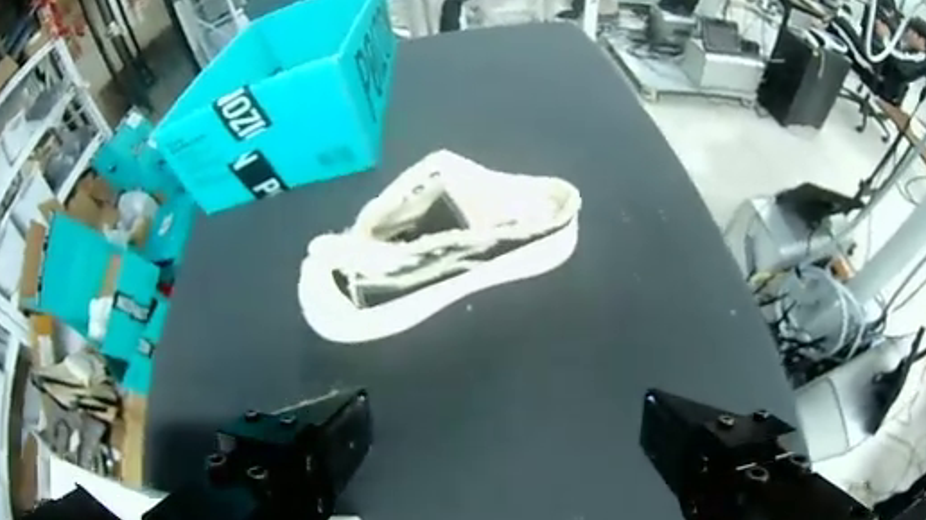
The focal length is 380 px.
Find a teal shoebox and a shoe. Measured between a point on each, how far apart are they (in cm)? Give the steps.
Teal shoebox: at (284, 112), depth: about 33.9 cm
Shoe: at (395, 262), depth: about 27.0 cm
Difference across the image: about 23.1 cm
Depth difference = 33.9 - 27.0 = 6.9 cm
Straight-line distance = sqrt(difference across the image^2 + depth difference^2) = sqrt(23.1^2 + 6.9^2) = 24.1 cm
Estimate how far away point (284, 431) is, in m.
0.067
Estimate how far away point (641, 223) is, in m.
0.372
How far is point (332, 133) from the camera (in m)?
0.381
